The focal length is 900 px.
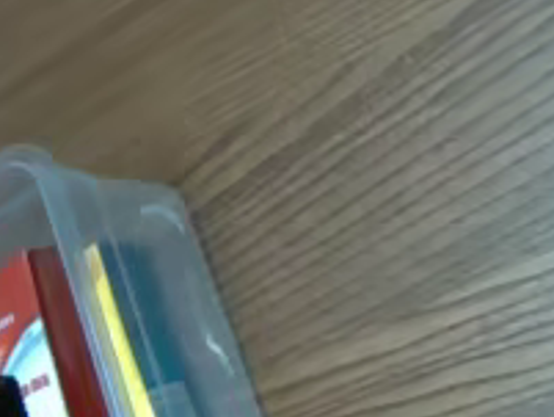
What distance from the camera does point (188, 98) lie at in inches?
18.99

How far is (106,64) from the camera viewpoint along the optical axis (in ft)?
1.69

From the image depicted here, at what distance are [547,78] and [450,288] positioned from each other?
10.3cm

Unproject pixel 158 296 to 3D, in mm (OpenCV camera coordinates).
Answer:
(-56, 43, 475)

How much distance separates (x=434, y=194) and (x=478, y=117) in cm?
4.1

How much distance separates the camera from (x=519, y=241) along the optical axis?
0.38 metres

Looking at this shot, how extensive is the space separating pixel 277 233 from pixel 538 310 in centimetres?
13.7

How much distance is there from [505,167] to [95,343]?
0.622ft

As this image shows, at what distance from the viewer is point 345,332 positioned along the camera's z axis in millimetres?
429

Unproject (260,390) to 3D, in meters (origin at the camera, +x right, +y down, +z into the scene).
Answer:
(-0.005, 0.087, 0.454)

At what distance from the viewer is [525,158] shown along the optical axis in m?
0.38

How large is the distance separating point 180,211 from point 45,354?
0.309 feet

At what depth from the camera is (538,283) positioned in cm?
37.7

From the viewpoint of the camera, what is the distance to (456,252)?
1.308ft

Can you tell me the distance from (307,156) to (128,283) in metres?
0.11

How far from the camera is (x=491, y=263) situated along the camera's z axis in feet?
1.28

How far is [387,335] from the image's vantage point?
0.42 metres

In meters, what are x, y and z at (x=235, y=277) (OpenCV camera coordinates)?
(-0.018, 0.033, 0.464)
